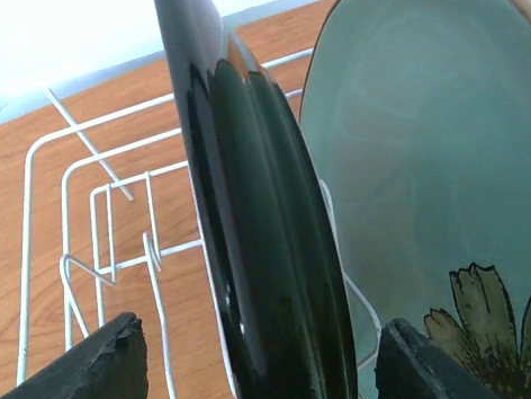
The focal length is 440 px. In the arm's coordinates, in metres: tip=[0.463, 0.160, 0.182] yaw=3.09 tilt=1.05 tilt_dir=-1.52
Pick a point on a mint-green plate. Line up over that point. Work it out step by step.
Mint-green plate: pixel (525, 192)
Going straight down, the gripper lands at: (266, 335)
Error right in the picture ≈ 0.067 m
Error up in the picture ≈ 0.036 m
Picture right, in the arm's axes = (cos(yaw), sin(yaw)) = (cos(3.09), sin(3.09)) = (-0.999, 0.052)
Picture up, in the arm's axes = (-sin(yaw), cos(yaw)) = (-0.052, -0.999)
Move = error right × picture right + error up × picture up = 0.067 × (-0.999, 0.052) + 0.036 × (-0.052, -0.999) = (-0.069, -0.032) m
Target = tip + move = (0.463, 0.160) + (-0.069, -0.032) = (0.394, 0.128) m
Distance to move = √((-0.069)² + (-0.032)²) = 0.076 m
Lined up before the move (within 0.02 m)? 0.076 ≥ 0.02, so no
